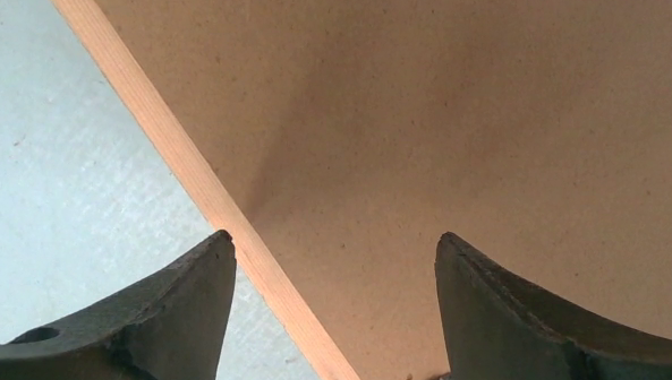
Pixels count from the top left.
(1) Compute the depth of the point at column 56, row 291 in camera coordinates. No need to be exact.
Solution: 19 cm
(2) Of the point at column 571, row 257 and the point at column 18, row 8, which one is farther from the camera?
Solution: the point at column 571, row 257
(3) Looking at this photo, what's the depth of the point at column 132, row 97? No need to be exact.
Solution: 15 cm
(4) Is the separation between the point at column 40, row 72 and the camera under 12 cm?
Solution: nope
